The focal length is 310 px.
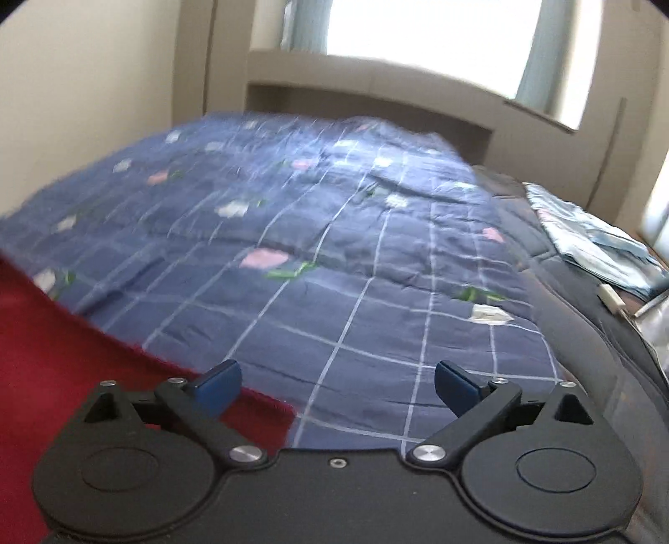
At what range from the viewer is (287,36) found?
154.3 cm

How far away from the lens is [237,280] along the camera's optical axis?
0.29 meters

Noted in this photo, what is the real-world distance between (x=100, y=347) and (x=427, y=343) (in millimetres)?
276

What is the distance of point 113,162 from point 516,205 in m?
1.06

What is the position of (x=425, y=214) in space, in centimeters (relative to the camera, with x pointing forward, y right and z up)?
(47.5, 13.5, 11.7)

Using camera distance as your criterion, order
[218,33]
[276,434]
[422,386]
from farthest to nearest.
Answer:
1. [218,33]
2. [422,386]
3. [276,434]

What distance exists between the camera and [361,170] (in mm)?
597

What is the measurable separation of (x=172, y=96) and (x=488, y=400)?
7.152 ft

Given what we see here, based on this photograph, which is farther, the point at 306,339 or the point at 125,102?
the point at 125,102

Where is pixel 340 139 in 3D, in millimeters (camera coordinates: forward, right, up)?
(825, 3, 422)

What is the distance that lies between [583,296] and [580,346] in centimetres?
16.8

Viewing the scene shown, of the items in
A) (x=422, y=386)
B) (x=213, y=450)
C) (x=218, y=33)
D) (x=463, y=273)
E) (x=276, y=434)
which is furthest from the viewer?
(x=218, y=33)

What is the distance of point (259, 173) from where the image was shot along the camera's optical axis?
549 millimetres

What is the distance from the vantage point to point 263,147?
0.70m

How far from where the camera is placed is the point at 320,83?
4.510 ft

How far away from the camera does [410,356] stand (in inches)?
9.76

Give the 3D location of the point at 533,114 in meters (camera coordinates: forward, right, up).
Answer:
(1.210, 1.010, 0.903)

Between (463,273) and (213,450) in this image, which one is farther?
(463,273)

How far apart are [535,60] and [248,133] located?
188.4 centimetres

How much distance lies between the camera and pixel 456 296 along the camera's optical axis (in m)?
0.32

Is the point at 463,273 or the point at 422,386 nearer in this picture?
the point at 422,386

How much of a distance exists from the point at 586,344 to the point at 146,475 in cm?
49.7

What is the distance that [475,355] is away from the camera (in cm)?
25.5
